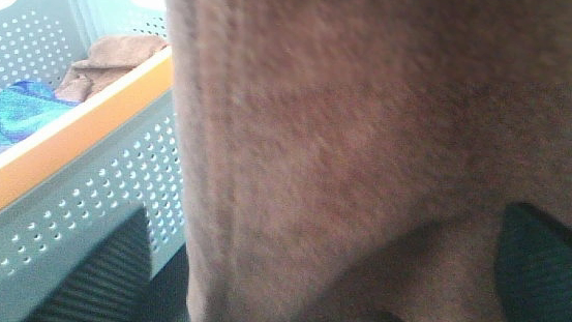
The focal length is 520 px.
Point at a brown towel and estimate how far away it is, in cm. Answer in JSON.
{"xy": [115, 55], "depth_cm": 45.1}
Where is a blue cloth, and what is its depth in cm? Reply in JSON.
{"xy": [28, 105], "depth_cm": 41.0}
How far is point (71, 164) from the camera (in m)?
0.271
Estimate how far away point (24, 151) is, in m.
0.241
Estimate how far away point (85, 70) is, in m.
0.461
